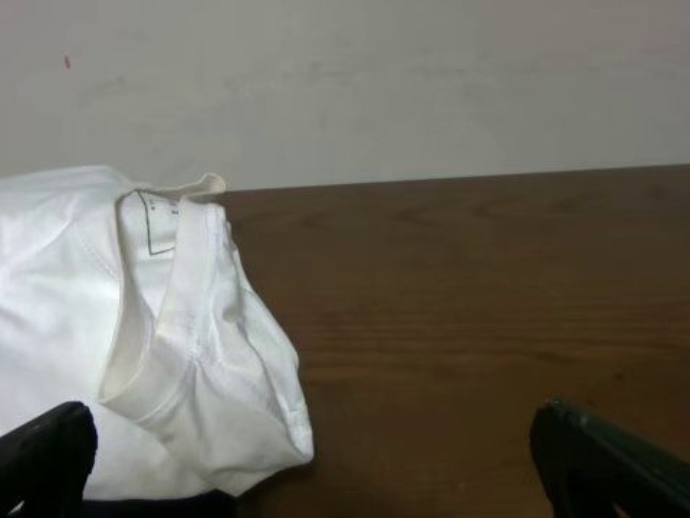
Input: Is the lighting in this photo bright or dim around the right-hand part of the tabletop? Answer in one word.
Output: Dim
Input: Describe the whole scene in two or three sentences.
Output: A rumpled white garment with a ribbed neckline or band lies at the left on a dark brown wooden surface. Behind it is a plain, pale grey wall with a small red mark near the upper left. Black gripper fingers poke in at the lower left and lower right.
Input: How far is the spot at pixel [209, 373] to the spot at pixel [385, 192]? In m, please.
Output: 0.450
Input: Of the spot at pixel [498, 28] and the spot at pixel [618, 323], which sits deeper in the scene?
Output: spot at pixel [498, 28]
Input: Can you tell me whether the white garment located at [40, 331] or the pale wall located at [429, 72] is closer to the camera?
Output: white garment
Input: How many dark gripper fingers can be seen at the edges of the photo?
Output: Two fingers
